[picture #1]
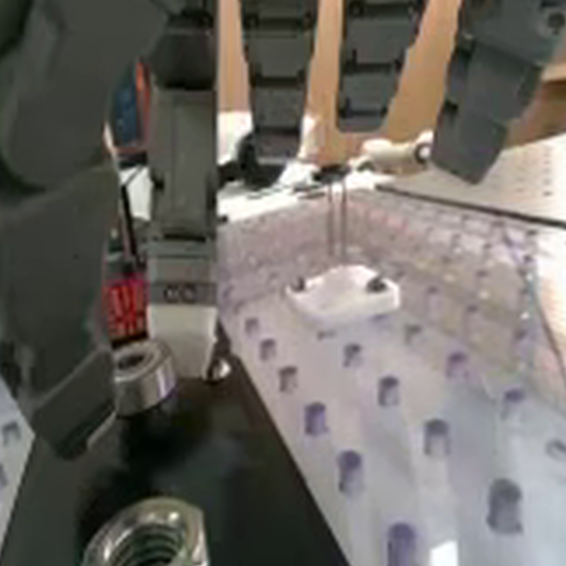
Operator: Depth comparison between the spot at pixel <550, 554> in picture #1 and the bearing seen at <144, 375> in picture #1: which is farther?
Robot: bearing seen at <144, 375> in picture #1
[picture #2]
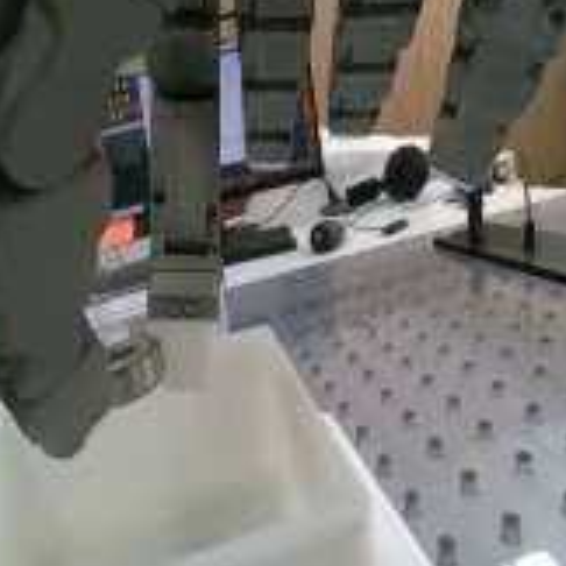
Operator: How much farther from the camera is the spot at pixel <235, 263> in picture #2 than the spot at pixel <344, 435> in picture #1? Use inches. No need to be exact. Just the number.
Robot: 32
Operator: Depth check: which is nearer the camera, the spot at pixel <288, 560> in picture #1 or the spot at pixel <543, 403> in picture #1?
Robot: spot at pixel <288, 560> in picture #1
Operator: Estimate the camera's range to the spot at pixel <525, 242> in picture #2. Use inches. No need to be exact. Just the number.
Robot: 17
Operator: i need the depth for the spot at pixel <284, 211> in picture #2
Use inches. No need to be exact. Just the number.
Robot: 53
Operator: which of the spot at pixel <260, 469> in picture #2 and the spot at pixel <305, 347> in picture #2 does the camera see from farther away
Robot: spot at pixel <305, 347> in picture #2
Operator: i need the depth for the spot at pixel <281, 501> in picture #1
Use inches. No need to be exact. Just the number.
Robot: 4
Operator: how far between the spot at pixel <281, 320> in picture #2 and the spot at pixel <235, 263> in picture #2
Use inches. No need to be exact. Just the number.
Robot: 22
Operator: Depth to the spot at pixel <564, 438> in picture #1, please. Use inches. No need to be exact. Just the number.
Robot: 5
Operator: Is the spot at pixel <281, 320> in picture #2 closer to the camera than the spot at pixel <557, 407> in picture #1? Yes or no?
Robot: No
